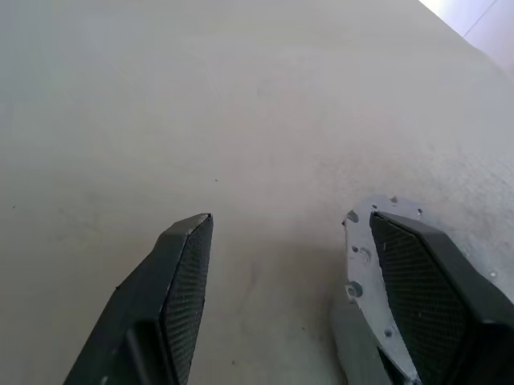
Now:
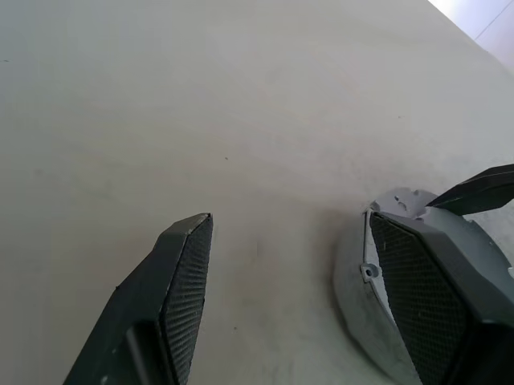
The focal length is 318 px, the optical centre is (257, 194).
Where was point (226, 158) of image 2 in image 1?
[220, 173]
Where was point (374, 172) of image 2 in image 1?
[370, 181]
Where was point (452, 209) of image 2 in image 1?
moved
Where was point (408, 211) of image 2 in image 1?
hidden
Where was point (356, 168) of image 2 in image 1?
[352, 177]
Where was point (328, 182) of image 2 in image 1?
[325, 193]
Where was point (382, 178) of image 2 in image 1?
[378, 187]
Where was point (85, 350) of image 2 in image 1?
on the gripper
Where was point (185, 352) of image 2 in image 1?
on the gripper
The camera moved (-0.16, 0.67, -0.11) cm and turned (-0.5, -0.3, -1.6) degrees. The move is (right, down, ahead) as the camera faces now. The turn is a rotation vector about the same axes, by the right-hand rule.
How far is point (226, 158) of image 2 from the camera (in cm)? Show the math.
Same point in image 1: (220, 173)
Lens distortion: small
With the camera's turn undone = (220, 173) rotated by (0.5, 0.3, 1.6) degrees = (222, 169)
Shift in y = 169 - 158 = 11 px
Pixels from centre = 169 - 194 = -25 px
Depth = (focal length * move down - pixels from centre * move ahead) / shift = (318 * 0.67 - (-25) * (-0.11)) / 11 = (213.06 - 2.75) / 11 = 210.31 / 11 = 19.1 cm
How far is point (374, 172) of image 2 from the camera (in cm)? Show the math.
Same point in image 1: (370, 181)
Lens distortion: small
With the camera's turn undone = (370, 181) rotated by (0.5, 0.3, 1.6) degrees = (372, 181)
Shift in y = 181 - 172 = 9 px, too small to triangulate
Depth ≈ 22.8 cm
